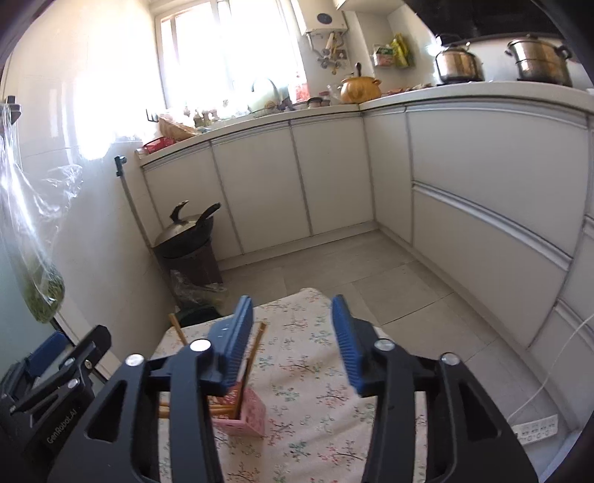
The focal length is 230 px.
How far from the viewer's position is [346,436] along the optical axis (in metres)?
0.25

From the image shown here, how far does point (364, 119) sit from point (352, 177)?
0.33 m

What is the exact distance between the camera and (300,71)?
1.32 m

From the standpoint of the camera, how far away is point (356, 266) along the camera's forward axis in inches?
43.16

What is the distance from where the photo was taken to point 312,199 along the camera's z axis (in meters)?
1.19

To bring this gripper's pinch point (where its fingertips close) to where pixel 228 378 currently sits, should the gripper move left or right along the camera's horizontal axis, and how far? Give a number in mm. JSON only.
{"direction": "left", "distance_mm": 25}

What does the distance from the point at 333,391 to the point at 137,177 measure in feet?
3.85

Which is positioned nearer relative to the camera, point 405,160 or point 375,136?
point 405,160

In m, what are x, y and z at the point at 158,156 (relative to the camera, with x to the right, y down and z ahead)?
(-0.667, -0.443, 0.928)

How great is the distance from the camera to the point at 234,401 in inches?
11.44

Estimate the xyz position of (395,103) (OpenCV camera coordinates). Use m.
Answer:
(0.408, -0.568, 0.721)

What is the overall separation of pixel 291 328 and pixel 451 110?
0.77 meters

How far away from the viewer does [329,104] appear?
1.16 meters

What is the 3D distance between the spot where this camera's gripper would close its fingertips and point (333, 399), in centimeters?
30.3

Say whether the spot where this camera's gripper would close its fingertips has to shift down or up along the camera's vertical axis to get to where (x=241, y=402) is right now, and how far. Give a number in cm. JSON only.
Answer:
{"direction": "down", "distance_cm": 19.0}

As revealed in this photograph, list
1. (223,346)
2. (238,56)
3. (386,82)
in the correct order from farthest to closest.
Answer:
1. (238,56)
2. (386,82)
3. (223,346)

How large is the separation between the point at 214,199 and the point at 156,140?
0.49 meters

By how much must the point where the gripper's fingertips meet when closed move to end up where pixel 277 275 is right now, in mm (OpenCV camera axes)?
(-79, 117, 1038)

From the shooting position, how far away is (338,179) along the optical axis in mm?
1167

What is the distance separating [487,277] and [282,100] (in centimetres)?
152.1

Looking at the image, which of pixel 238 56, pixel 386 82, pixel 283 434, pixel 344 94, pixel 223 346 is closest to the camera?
pixel 223 346

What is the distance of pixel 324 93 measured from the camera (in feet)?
4.43

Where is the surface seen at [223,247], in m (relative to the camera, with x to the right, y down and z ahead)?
(-0.384, 0.010, 1.220)

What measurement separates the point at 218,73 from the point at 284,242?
1.37m

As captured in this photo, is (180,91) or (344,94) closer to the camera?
(344,94)

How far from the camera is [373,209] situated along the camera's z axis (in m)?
1.28

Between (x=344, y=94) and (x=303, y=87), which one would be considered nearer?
(x=344, y=94)
